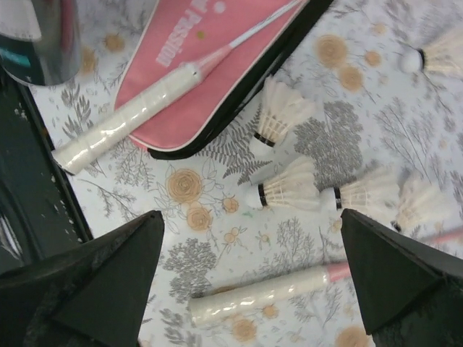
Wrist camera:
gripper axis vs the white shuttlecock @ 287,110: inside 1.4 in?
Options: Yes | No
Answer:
No
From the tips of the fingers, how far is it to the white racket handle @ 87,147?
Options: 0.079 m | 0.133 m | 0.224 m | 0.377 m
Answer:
0.224 m
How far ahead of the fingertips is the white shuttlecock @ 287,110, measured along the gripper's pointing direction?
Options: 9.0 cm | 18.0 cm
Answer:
18.0 cm
